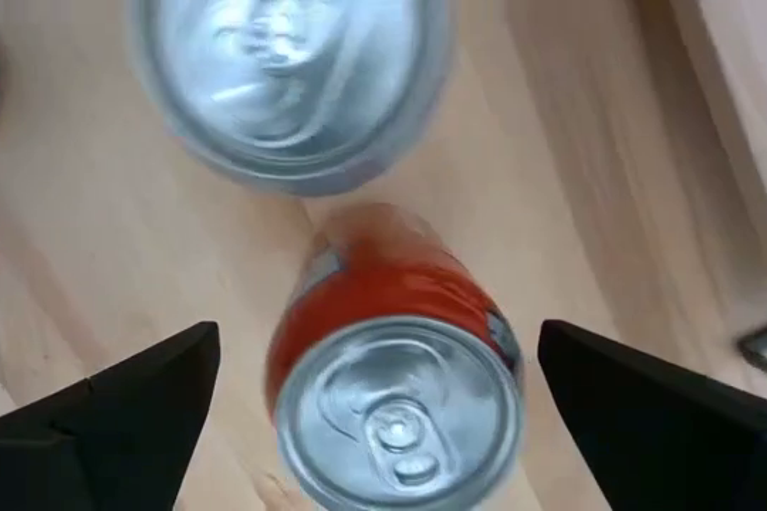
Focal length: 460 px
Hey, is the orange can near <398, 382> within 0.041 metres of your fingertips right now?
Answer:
yes
